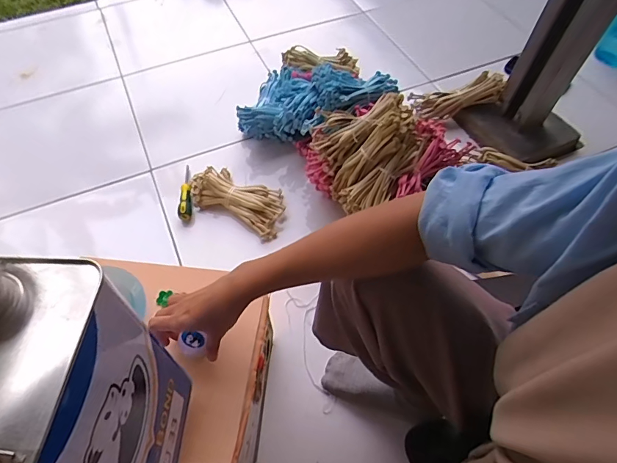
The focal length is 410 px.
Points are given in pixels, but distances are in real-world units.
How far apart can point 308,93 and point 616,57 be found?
824 mm

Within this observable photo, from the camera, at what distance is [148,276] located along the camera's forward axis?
546 millimetres

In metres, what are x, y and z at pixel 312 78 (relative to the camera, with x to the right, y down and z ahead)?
(0.008, -0.338, 0.912)

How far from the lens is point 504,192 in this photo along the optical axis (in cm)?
29.8

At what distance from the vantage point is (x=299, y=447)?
2.176ft

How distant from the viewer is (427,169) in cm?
84.7

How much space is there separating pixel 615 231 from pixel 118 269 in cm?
52.2

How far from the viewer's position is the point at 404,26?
1370 mm

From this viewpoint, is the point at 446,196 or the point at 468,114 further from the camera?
the point at 468,114

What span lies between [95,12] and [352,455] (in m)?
1.484

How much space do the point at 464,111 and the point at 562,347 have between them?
87.5cm

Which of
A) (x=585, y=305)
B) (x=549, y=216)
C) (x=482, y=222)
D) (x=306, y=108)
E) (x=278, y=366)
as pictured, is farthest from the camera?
(x=306, y=108)

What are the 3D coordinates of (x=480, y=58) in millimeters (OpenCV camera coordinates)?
(651, -659, 1583)

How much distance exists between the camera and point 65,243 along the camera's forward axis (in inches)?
38.93

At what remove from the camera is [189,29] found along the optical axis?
1.389 meters

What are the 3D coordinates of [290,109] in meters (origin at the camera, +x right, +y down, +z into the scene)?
(-0.039, -0.264, 0.890)

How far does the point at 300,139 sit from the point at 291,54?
312 millimetres

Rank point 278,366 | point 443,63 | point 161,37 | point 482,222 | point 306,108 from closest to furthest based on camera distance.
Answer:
point 482,222, point 278,366, point 306,108, point 161,37, point 443,63

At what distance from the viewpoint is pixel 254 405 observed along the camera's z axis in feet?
2.022

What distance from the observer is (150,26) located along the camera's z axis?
54.86 inches

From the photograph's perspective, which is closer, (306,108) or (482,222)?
(482,222)

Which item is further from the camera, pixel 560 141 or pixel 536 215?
pixel 560 141

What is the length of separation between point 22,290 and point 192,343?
25.1cm
